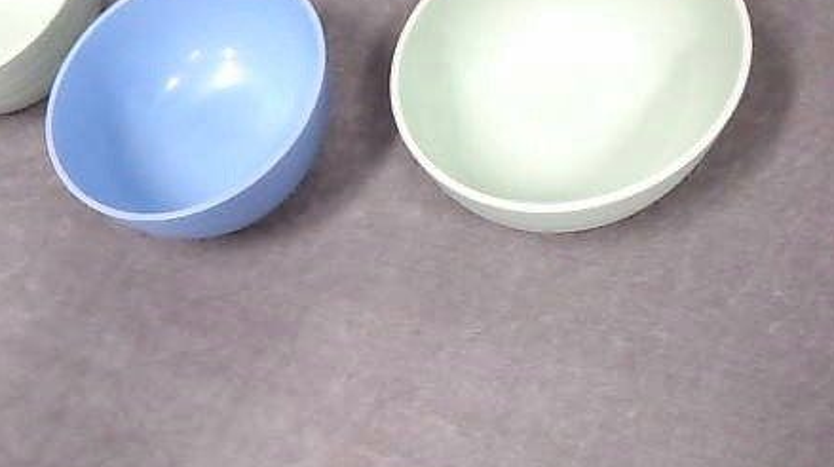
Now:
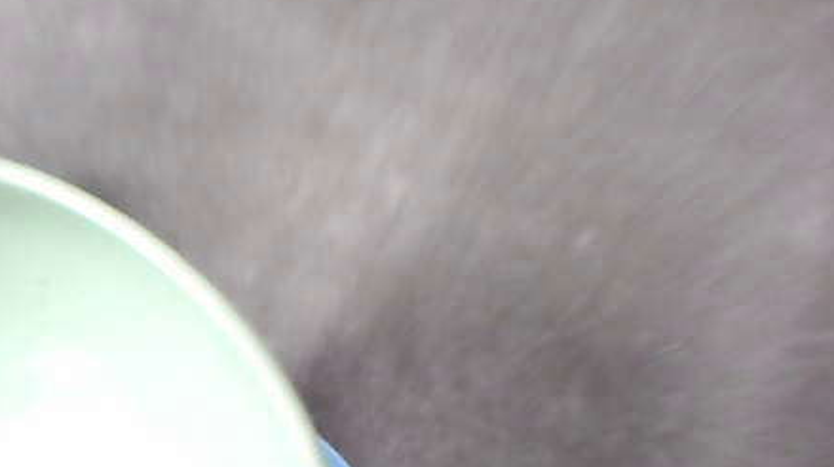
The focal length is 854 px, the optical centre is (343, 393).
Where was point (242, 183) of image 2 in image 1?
out of view
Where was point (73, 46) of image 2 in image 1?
out of view
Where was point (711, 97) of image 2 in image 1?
out of view
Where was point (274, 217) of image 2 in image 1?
out of view
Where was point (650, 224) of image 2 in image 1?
out of view
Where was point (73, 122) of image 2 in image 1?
out of view
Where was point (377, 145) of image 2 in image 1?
out of view
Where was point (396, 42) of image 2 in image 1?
out of view
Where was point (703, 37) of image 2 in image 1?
out of view
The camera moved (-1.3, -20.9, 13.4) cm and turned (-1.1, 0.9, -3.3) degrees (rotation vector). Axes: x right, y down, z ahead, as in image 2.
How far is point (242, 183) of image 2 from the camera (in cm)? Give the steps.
In image 1: out of view, so can't triangulate
Estimated depth ~ 35.3 cm
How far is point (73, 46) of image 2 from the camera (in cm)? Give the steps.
In image 1: out of view, so can't triangulate
Estimated depth ~ 40.3 cm
